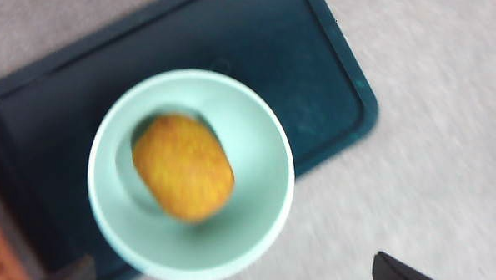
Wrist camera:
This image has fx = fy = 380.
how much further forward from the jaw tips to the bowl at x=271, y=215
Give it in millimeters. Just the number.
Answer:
112
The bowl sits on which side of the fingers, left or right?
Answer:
right
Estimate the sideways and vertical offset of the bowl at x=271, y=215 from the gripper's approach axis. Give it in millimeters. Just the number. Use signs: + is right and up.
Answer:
[22, -39]
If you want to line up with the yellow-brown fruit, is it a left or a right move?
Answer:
left
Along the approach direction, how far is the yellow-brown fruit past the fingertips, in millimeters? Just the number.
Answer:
118
